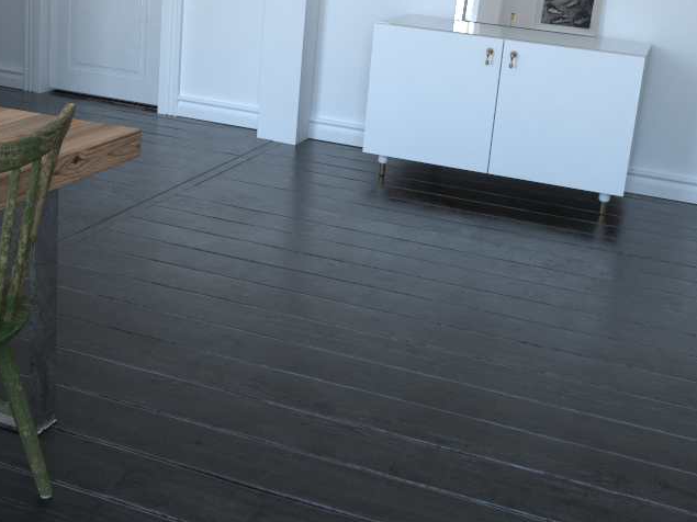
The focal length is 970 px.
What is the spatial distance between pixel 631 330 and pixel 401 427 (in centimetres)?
105

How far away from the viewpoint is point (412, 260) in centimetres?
357

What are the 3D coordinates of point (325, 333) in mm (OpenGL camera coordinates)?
(-68, -214, -2923)

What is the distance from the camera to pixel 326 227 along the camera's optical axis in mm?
3835

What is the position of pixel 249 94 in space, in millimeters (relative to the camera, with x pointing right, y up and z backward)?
(-544, 914, -5256)

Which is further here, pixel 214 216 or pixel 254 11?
pixel 254 11

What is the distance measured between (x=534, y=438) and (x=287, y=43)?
297 cm

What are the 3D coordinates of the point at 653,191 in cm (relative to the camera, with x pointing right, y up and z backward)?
(148, 34, -466)

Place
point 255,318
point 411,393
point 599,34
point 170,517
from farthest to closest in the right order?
point 599,34
point 255,318
point 411,393
point 170,517

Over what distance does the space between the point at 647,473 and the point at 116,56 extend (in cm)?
414

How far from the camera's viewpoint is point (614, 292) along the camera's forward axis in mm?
3441

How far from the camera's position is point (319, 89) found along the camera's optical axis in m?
5.11

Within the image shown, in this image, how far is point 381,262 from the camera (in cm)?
352

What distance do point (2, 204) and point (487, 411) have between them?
1.37 metres

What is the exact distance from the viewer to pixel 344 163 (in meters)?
4.76

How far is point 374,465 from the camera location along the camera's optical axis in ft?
7.51

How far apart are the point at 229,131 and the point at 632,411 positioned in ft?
10.3

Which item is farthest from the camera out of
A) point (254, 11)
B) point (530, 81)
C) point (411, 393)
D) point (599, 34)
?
point (254, 11)

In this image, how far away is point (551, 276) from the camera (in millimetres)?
3531

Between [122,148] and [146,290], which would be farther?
[146,290]

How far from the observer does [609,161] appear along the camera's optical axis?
415cm

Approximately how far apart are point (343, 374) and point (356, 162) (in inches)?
88.8

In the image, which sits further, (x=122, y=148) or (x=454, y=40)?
(x=454, y=40)
